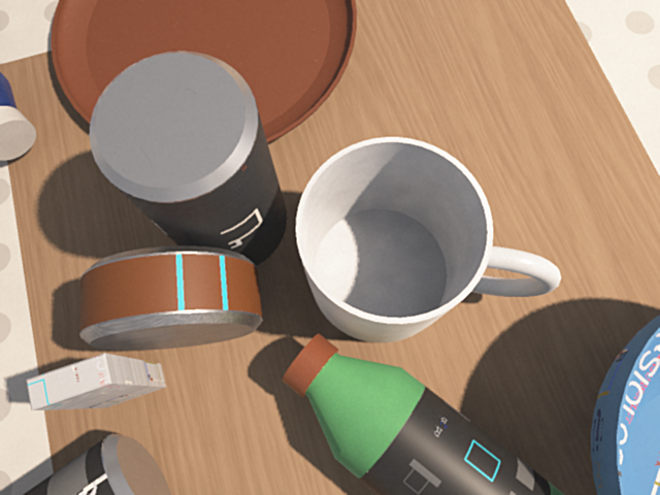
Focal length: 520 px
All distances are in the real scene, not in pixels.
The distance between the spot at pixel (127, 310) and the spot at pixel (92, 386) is 36 mm.
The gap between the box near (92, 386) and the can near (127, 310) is 7 mm.
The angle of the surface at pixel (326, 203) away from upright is 1 deg.
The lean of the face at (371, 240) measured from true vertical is 90 deg.
